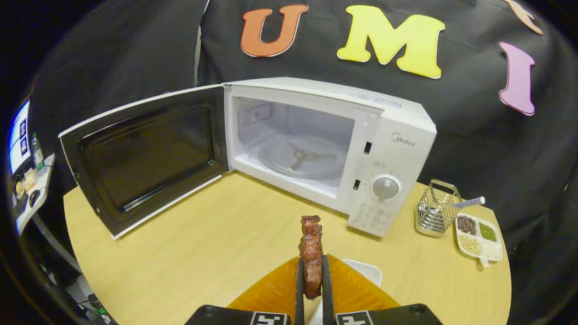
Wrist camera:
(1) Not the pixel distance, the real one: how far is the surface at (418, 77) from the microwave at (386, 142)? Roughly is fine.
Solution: 19 in
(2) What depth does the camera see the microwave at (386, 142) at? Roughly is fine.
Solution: 10 in
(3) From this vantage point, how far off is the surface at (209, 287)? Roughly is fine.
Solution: 9 in
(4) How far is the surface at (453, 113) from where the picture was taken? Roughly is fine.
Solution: 20 in
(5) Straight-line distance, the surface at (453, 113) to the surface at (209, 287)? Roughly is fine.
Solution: 33 in
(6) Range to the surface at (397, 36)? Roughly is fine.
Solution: 20 in
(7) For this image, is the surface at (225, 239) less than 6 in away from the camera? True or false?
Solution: False
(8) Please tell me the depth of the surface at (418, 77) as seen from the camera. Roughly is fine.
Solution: 21 in
